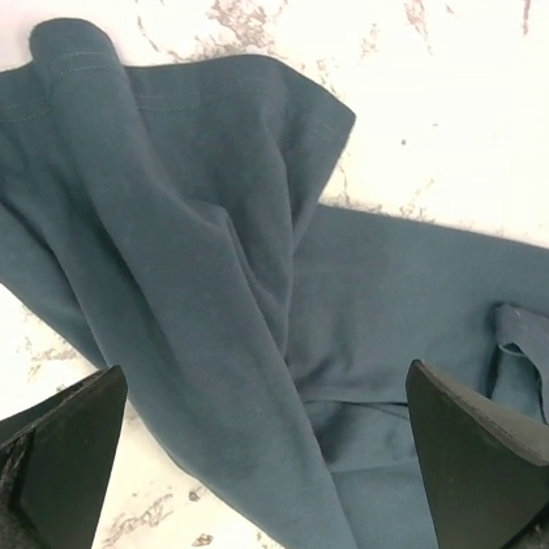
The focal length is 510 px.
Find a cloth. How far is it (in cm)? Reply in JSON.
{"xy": [138, 201], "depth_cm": 19.8}
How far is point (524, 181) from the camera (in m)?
0.30
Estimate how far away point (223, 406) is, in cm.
22.0
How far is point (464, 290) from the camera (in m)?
0.29
